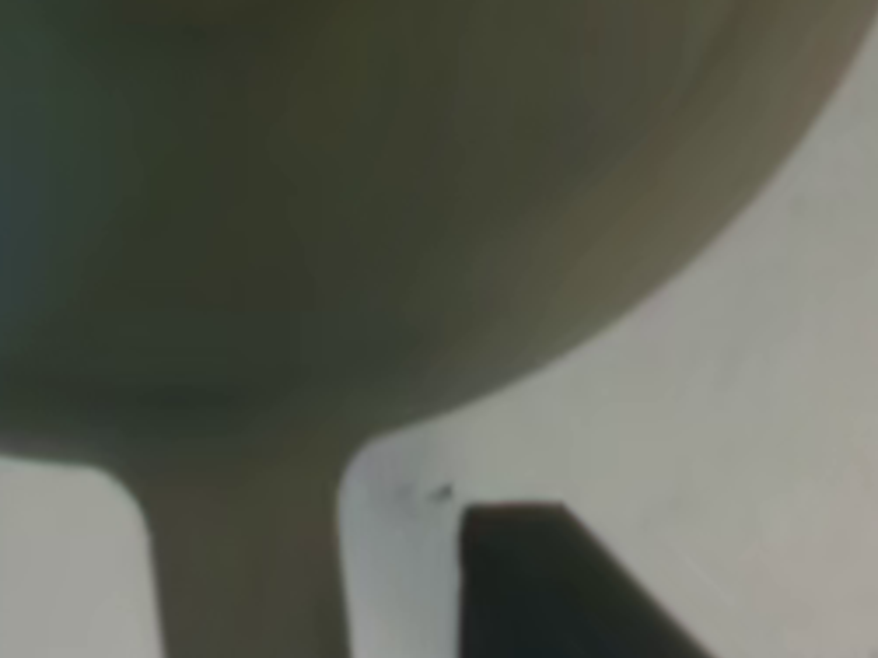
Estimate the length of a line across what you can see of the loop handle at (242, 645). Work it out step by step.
Real span ≈ 1.1 cm
Opposite edges: (164, 651), (349, 637)
Span in the image = √((349 − 164)² + (651 − 637)²) = 186 px
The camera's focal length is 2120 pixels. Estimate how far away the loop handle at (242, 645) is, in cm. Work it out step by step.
Distance from the camera = focal length × real span / span in the image = 2120 × 1.1 / 186 = 12.5 cm
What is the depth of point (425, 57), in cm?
10.0
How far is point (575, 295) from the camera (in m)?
0.111
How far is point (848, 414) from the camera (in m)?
0.187
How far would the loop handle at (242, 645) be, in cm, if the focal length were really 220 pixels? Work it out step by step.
Distance from the camera = focal length × real span / span in the image = 220 × 1.1 / 186 = 1.3 cm
